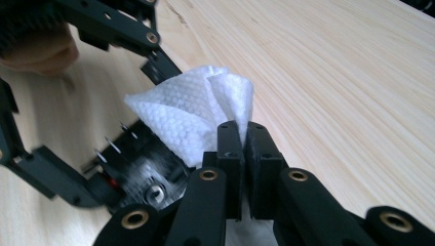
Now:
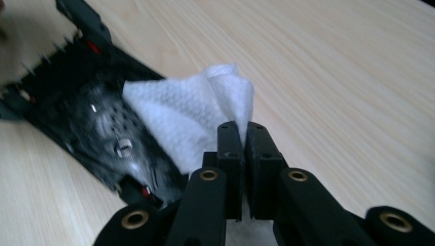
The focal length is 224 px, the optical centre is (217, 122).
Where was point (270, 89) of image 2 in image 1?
[357, 159]
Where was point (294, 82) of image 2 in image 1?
[383, 151]
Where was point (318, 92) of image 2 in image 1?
[413, 166]
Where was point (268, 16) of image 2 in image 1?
[339, 66]
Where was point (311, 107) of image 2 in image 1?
[409, 185]
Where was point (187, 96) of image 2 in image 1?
moved
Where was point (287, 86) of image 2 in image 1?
[376, 156]
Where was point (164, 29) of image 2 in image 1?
hidden
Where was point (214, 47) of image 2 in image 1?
[288, 102]
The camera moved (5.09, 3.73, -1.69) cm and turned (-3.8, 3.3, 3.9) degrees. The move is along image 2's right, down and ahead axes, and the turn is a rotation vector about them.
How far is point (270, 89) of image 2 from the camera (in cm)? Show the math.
Same point in image 1: (357, 159)
Lens distortion: small
Corrected for the turn = (357, 159) rotated by (3.8, -3.3, -3.9) degrees = (340, 134)
Disparity in x = 340 - 270 = 70 px
Pixels from centre = 340 - 217 = 123 px
Depth = (focal length * move right - pixels from centre * move ahead) / disparity = (224 * 5.09 - 123 * (-1.69)) / 70 = (1140.16 - (-207.87)) / 70 = 1348.03 / 70 = 19.3 cm
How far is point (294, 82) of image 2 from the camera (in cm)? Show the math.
Same point in image 1: (383, 151)
Lens distortion: small
Corrected for the turn = (383, 151) rotated by (3.8, -3.3, -3.9) degrees = (364, 125)
Disparity in x = 364 - 294 = 70 px
Pixels from centre = 364 - 217 = 147 px
Depth = (focal length * move right - pixels from centre * move ahead) / disparity = (224 * 5.09 - 147 * (-1.69)) / 70 = (1140.16 - (-248.43)) / 70 = 1388.59 / 70 = 19.8 cm
